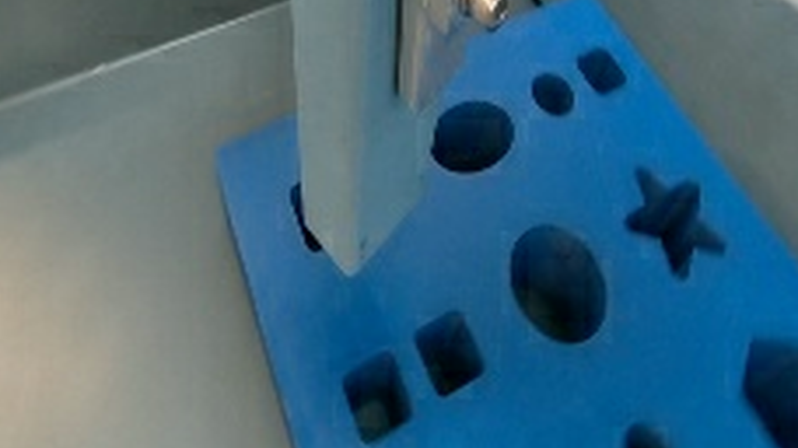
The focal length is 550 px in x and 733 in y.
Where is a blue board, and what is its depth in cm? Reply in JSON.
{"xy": [579, 362], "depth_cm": 22.2}
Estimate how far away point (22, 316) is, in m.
0.271
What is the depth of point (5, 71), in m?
0.322
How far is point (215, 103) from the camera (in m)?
0.337
